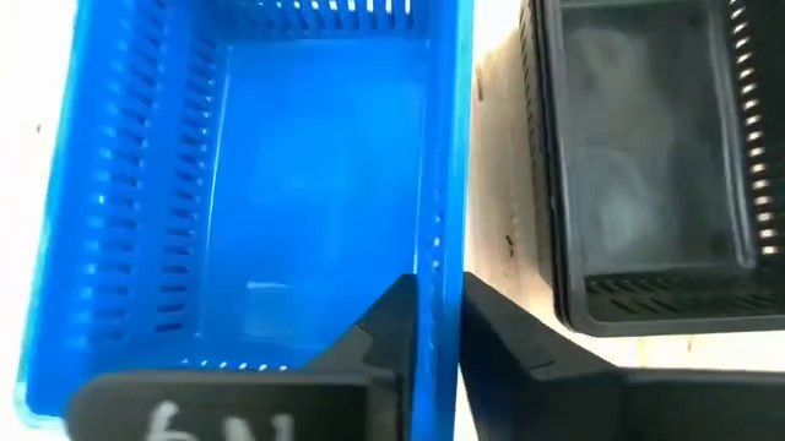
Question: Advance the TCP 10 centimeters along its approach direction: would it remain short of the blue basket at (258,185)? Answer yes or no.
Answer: No

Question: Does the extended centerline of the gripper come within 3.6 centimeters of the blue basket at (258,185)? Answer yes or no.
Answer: No

